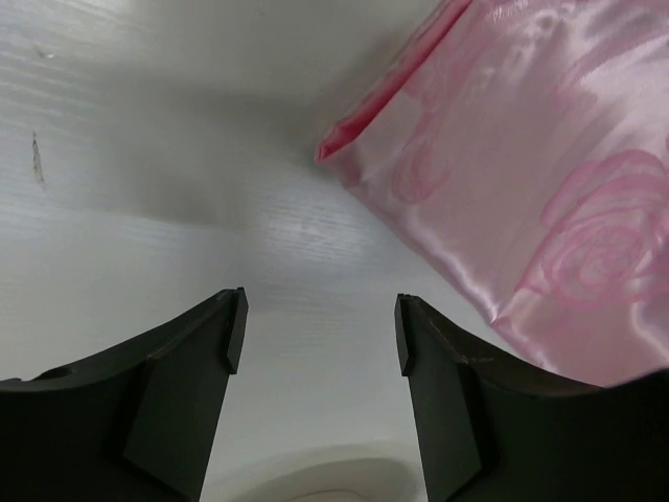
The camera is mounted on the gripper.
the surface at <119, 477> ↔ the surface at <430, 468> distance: 2.9 inches
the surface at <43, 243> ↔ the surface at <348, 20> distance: 4.8 inches
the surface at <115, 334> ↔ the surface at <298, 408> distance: 4.5 inches
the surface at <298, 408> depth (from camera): 9.4 inches
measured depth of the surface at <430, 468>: 4.2 inches
